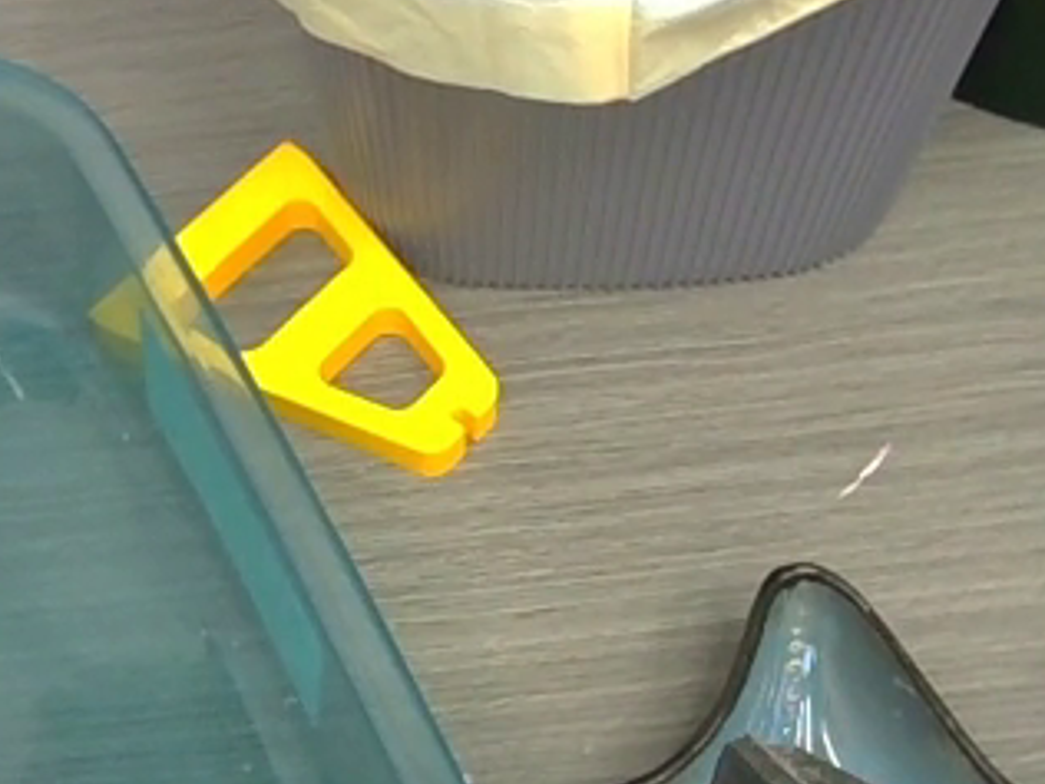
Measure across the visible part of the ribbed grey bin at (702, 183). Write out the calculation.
Real size ≈ 18.5 cm
Edge pixels: (351, 194), (950, 88)
Apparent size = √((950 − 351)² + (194 − 88)²) = 608 px
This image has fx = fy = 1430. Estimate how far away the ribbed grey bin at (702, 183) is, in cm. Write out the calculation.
Depth = focal length × real size / apparent size = 1430 × 18.5 / 608 = 43.5 cm
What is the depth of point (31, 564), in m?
0.452
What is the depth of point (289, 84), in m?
0.531
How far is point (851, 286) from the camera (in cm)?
47.4
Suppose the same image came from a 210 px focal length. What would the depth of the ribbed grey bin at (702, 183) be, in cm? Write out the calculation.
Depth = focal length × real size / apparent size = 210 × 18.5 / 608 = 6.4 cm
